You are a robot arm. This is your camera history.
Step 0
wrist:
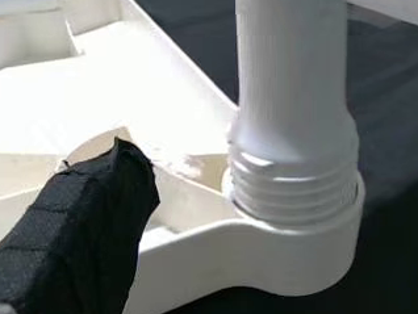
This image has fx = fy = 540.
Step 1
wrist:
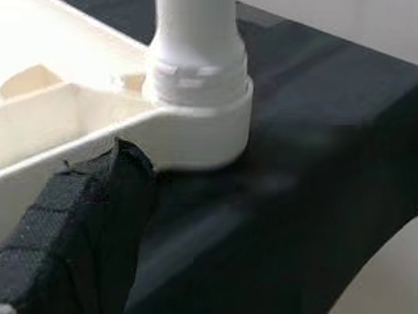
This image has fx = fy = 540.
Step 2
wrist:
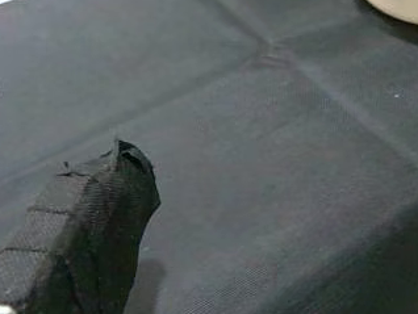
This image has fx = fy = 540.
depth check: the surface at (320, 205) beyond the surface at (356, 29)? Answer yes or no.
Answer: No.
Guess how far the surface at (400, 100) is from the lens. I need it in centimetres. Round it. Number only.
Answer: 17
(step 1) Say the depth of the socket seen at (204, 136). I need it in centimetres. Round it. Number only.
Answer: 28
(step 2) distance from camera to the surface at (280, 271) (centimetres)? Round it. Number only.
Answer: 14
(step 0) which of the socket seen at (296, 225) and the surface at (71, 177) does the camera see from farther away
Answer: socket seen at (296, 225)
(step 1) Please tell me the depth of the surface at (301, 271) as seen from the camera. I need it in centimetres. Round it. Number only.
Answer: 29
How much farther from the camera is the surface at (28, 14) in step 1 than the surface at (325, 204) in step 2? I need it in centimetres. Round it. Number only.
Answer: 28
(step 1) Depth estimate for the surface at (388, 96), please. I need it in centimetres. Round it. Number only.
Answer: 35
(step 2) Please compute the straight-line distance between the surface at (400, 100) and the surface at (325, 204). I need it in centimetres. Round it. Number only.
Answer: 5
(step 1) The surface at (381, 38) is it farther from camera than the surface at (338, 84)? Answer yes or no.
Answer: Yes.
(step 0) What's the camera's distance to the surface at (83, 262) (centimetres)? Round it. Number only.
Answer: 8
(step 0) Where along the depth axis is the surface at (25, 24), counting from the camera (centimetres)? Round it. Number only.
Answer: 41
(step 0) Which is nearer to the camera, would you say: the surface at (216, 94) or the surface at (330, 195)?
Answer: surface at (330, 195)
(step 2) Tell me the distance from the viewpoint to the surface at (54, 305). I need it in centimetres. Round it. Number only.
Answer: 7
